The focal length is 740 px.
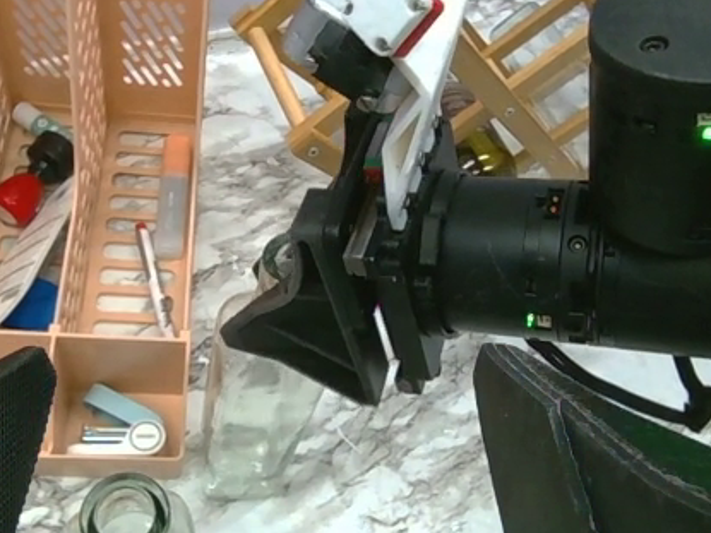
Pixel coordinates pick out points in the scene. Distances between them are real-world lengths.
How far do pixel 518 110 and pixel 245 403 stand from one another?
28.0 cm

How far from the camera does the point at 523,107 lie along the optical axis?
53.9 centimetres

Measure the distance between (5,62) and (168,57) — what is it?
13.0cm

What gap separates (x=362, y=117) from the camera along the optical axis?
10.27 inches

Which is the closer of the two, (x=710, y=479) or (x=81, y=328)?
(x=710, y=479)

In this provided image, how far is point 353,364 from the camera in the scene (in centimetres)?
29.9

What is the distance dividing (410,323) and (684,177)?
10.0cm

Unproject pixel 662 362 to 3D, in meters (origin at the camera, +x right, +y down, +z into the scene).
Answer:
(0.255, 0.080, 0.639)

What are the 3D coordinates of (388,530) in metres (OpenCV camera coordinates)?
(0.022, 0.182, 0.513)

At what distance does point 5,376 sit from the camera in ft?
0.396

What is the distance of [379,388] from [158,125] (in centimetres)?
43.6

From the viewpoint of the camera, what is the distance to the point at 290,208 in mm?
644

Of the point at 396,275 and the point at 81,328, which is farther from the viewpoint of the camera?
the point at 81,328

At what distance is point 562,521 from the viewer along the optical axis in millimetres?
107

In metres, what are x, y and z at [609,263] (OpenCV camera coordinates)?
(0.077, -0.001, 0.234)

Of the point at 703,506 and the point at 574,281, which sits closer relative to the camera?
the point at 703,506

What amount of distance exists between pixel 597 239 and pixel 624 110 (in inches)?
2.31

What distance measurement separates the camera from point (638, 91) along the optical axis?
0.179 m

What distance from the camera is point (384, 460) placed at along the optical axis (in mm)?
540

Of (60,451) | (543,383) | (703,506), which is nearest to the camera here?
(703,506)

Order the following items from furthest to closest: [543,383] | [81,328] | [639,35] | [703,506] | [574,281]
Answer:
1. [81,328]
2. [574,281]
3. [639,35]
4. [543,383]
5. [703,506]

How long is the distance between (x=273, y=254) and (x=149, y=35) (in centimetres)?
31.5

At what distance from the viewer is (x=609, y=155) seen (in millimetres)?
203
